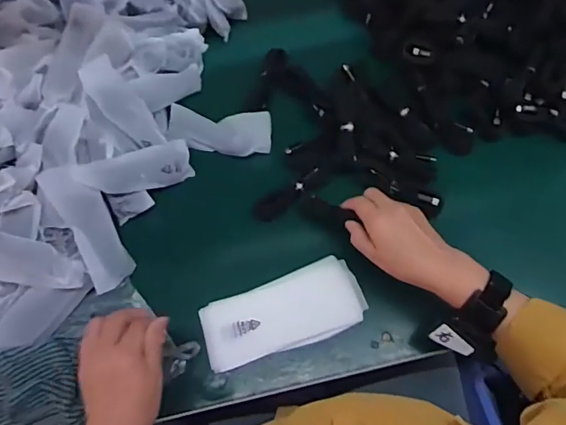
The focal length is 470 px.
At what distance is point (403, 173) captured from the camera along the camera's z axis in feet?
1.957

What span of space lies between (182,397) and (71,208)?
0.831 feet

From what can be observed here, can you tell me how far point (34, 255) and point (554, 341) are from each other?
55.3 centimetres

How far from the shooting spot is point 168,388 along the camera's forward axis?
1.732 ft

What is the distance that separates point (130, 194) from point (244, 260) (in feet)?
0.548

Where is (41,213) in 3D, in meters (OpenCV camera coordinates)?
(-0.292, 0.001, 0.568)

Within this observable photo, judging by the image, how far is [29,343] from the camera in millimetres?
536

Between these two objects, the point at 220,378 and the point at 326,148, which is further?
the point at 326,148

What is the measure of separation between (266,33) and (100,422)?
1.853 ft

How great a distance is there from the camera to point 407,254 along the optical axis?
47.4 cm

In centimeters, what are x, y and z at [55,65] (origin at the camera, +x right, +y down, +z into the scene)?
(-28.7, -18.5, 59.4)

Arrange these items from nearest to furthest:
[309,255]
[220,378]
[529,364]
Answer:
[529,364] < [220,378] < [309,255]

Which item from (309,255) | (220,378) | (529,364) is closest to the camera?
(529,364)

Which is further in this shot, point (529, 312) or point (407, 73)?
point (407, 73)

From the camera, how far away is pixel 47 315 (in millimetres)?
549

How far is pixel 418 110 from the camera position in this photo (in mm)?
618

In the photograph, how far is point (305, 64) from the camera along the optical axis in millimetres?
665

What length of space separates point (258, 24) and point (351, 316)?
468 millimetres

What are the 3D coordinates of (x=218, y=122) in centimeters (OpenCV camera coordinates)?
(-8.8, -12.4, 64.6)

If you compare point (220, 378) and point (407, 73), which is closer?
point (220, 378)

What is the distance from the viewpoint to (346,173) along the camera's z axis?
600 millimetres

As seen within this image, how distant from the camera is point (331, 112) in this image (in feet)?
2.046
